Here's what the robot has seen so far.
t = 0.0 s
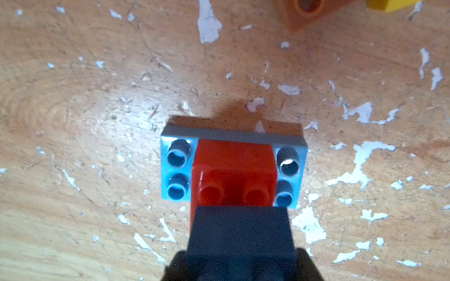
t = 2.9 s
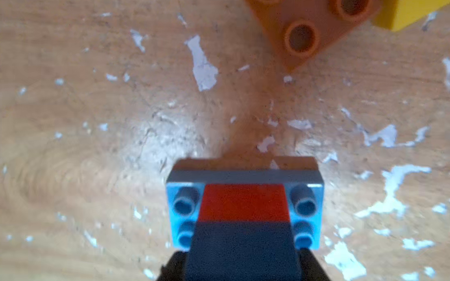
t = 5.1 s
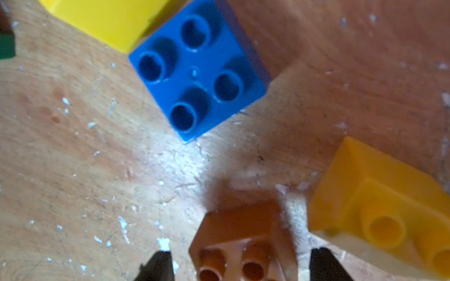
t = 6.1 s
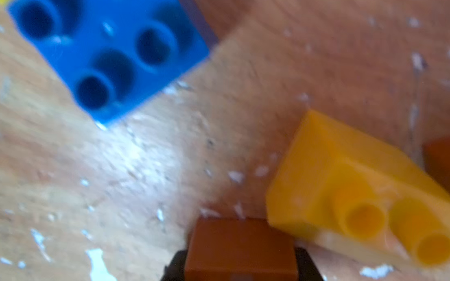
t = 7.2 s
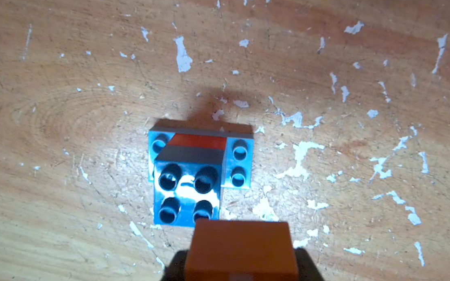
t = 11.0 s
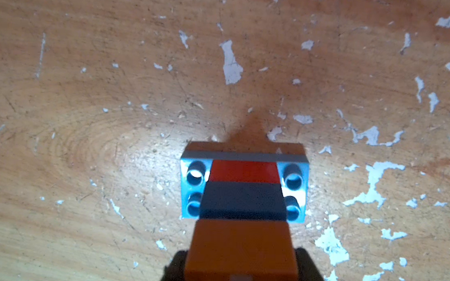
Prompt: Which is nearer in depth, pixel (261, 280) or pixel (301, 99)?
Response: Pixel (261, 280) is closest.

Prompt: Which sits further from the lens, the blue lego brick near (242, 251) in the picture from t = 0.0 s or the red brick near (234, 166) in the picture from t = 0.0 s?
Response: Looks like the red brick.

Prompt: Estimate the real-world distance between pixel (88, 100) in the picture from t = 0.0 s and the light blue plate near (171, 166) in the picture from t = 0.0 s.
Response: ~45 millimeters

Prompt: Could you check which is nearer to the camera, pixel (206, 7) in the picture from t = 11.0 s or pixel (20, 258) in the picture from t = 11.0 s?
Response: pixel (206, 7) in the picture from t = 11.0 s

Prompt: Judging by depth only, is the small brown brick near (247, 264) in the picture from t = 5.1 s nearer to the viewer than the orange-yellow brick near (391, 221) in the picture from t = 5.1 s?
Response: Nope

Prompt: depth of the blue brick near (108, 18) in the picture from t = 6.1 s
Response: About 54 millimeters.

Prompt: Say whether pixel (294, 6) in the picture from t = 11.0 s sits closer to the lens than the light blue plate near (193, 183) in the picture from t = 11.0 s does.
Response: Yep

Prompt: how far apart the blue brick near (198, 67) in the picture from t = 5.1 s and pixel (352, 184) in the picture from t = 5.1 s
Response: Straight line: 53 millimeters.

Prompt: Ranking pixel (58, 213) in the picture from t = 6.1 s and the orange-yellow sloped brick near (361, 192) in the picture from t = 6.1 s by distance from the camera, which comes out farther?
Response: I'd go with pixel (58, 213) in the picture from t = 6.1 s.

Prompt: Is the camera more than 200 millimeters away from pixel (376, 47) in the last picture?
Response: Nope

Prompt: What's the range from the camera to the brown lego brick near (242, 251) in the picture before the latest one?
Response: Estimated at 81 millimeters.

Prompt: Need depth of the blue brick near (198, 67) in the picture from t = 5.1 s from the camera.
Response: Its depth is about 78 millimeters.

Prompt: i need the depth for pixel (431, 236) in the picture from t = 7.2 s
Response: Estimated at 186 millimeters.

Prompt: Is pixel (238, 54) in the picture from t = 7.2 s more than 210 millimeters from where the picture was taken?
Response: Nope

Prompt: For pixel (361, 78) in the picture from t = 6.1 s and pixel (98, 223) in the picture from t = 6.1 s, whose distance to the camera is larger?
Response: That would be pixel (98, 223) in the picture from t = 6.1 s.

